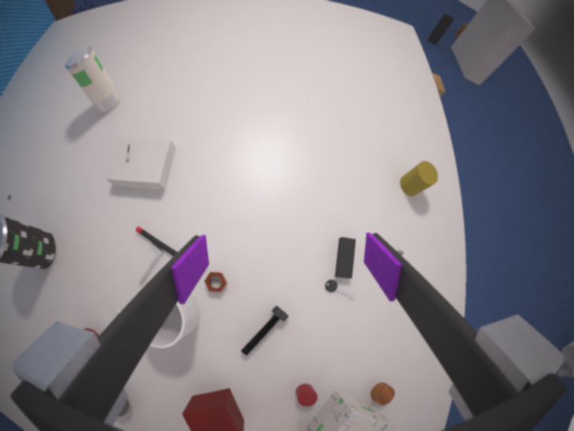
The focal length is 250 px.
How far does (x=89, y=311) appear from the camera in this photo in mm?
284

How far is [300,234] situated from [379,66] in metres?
0.41

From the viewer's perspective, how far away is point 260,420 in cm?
27.8

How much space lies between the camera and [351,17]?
0.51m

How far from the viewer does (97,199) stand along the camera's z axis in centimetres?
32.8

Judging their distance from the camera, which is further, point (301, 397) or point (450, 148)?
point (450, 148)

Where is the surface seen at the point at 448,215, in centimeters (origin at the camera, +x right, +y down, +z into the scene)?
(28.9, 0.1, 39.1)

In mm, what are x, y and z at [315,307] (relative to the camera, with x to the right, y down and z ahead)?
(39, 126, 329)

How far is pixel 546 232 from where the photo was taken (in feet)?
4.75

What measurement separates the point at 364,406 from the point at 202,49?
2.248 ft

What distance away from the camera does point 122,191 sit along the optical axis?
1.102 feet

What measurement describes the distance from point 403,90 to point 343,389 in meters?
0.56

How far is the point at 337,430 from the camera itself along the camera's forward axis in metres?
0.22

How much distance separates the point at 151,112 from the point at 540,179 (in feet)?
9.83

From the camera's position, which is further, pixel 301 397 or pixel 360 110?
pixel 360 110

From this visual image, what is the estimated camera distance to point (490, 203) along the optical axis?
4.595 feet

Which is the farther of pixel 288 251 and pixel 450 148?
pixel 450 148
